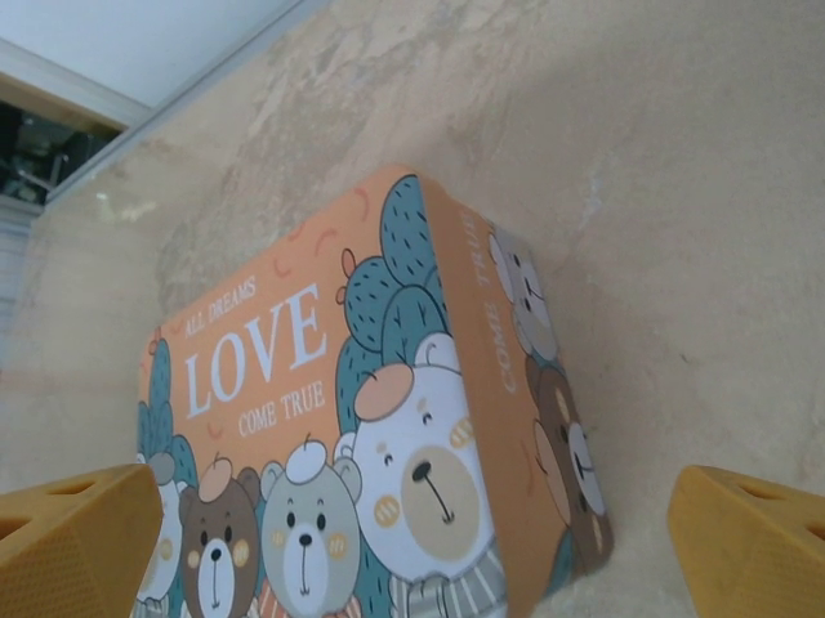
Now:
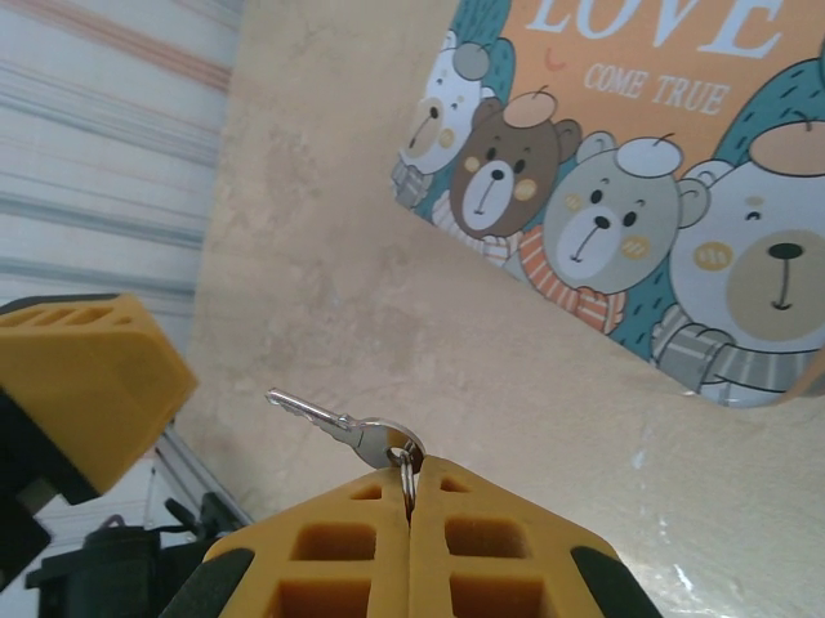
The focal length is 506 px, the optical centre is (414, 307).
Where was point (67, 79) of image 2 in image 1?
out of view
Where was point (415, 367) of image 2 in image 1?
out of view
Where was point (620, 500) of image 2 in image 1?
out of view
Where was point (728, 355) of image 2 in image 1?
moved
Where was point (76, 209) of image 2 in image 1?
out of view
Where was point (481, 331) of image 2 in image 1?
out of view
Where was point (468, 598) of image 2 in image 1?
on the gripper
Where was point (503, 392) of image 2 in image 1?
out of view
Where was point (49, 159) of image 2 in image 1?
out of view
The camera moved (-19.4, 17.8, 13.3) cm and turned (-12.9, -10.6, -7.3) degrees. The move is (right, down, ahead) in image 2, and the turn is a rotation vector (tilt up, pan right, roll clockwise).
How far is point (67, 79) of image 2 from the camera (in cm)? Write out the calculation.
Same point in image 1: out of view, so can't triangulate
Estimated depth: about 57.0 cm
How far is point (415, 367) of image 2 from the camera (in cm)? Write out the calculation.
Same point in image 1: out of view, so can't triangulate
Estimated depth: about 31.4 cm
